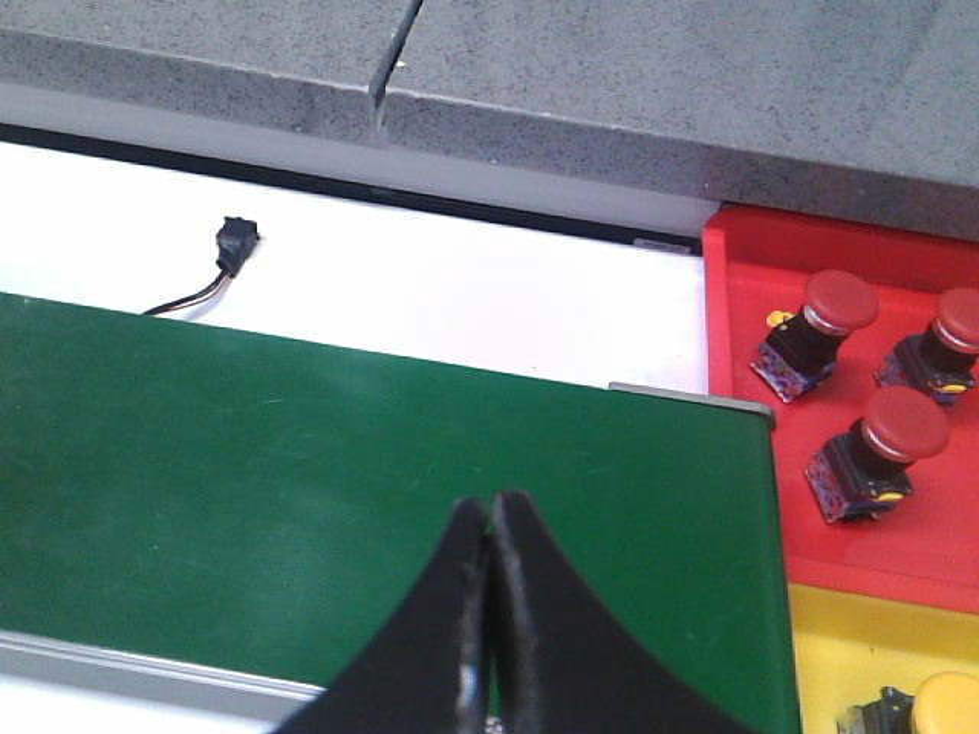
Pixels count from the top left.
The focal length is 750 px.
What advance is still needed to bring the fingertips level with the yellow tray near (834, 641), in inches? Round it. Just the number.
7
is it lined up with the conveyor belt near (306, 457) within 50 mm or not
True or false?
False.
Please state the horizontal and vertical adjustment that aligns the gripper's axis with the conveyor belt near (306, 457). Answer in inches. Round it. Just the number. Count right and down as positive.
(-3, 3)
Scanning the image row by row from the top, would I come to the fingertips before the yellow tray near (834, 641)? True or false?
True.
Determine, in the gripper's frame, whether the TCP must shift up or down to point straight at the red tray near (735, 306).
down
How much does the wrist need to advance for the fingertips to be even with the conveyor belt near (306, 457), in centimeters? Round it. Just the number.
18
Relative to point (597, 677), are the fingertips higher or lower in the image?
Higher.
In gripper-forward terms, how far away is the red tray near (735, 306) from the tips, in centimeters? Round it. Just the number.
37
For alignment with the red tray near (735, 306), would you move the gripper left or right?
right
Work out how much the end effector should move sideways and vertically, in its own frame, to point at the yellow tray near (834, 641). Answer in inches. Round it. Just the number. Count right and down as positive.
(6, 7)
